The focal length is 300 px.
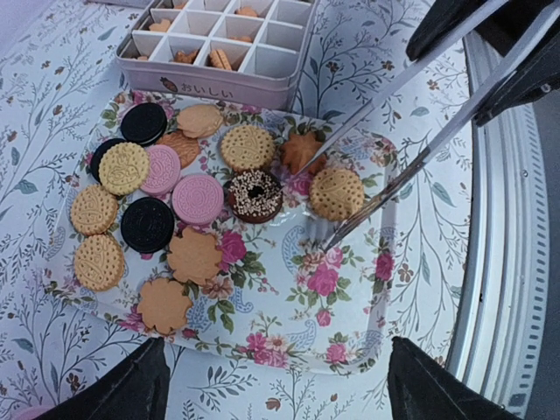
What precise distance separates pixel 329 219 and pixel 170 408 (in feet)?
0.68

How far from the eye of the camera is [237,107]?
10.52 inches

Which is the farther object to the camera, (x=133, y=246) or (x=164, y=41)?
(x=164, y=41)

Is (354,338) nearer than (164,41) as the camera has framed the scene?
Yes

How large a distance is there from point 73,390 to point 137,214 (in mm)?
175

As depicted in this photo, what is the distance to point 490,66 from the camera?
349mm

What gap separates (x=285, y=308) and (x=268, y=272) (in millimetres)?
32

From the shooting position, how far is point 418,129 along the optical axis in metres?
0.29

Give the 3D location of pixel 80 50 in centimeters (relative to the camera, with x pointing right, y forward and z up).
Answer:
(-26.5, 30.5, 21.1)

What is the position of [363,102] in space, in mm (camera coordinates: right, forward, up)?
(93, 297, 111)

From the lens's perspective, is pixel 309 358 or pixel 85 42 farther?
pixel 85 42

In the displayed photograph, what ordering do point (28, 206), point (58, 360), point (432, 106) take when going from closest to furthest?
1. point (58, 360)
2. point (28, 206)
3. point (432, 106)

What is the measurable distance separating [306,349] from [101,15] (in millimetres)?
504

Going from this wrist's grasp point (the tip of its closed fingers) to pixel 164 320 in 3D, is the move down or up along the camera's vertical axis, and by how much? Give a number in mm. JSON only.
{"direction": "down", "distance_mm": 34}

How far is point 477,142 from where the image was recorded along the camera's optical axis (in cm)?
29.9

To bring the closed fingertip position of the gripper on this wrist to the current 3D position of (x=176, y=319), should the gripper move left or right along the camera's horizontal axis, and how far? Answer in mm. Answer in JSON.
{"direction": "left", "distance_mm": 76}

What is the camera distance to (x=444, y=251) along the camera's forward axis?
0.825ft

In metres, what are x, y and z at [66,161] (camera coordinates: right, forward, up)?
(-0.219, 0.255, 0.047)

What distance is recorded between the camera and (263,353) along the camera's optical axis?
8.16 inches

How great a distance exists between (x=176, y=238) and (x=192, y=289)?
43 millimetres

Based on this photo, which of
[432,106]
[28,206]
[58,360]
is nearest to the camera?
[58,360]

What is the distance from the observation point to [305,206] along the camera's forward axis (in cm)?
25.2

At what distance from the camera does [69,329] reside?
206mm

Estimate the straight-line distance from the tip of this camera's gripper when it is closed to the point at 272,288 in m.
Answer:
0.14

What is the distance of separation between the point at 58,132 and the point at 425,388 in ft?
1.22

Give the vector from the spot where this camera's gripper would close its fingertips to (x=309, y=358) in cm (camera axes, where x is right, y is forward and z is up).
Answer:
(2.5, 11.8, -6.6)

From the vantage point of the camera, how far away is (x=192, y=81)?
249mm
